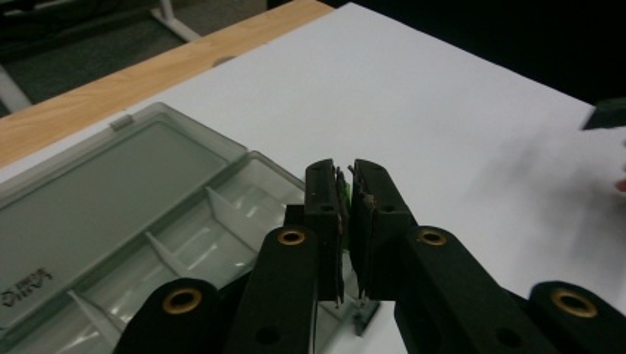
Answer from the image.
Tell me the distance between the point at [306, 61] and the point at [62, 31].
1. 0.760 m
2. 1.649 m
2.
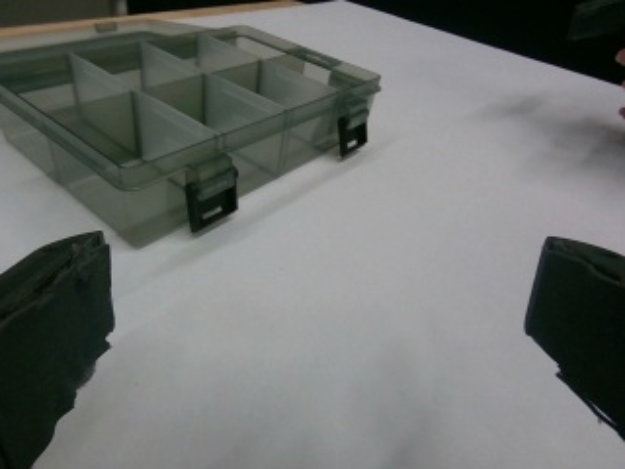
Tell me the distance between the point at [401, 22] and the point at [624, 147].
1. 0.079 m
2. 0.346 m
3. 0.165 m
2.
